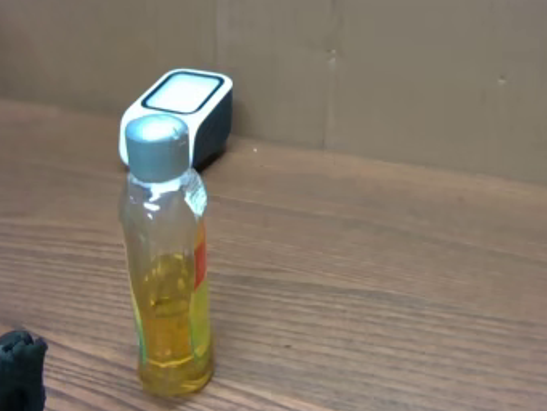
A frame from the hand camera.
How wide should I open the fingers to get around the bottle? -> About 4 cm
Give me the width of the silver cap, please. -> About 3 cm
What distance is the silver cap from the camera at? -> About 25 cm
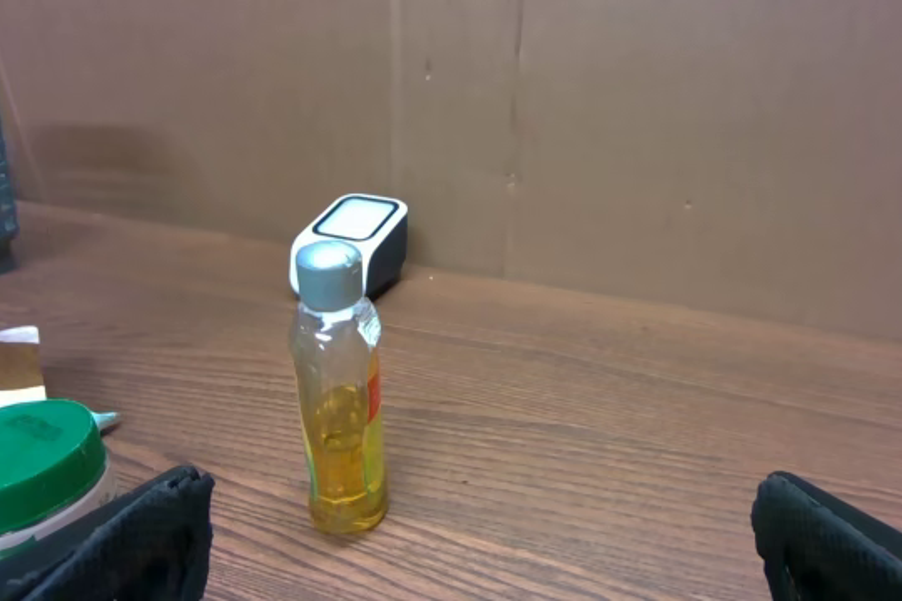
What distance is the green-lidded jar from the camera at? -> About 23 cm
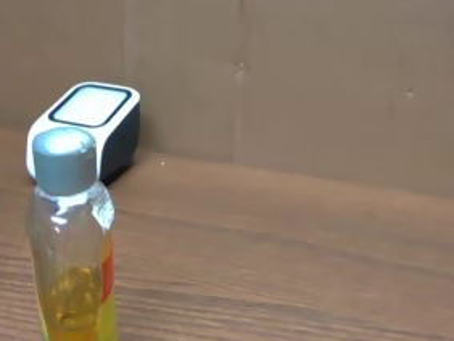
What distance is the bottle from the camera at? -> About 26 cm
